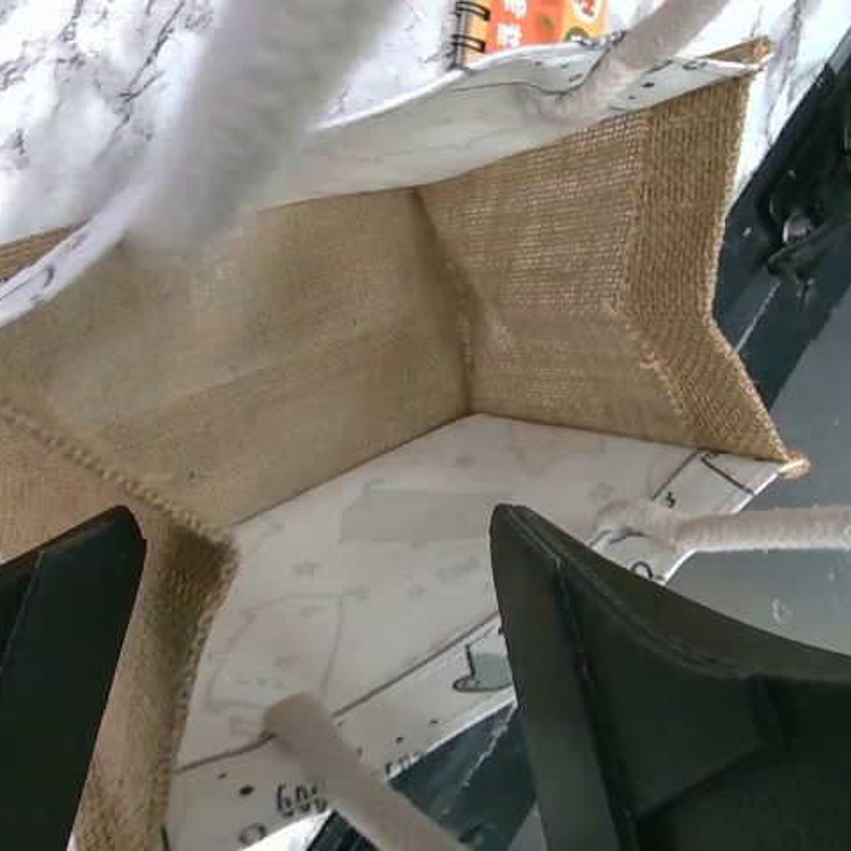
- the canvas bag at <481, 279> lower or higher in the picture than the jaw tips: higher
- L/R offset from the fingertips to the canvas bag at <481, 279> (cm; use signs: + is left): -6.2
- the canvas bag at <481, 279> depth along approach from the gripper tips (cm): 14.6
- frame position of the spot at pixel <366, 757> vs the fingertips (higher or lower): lower
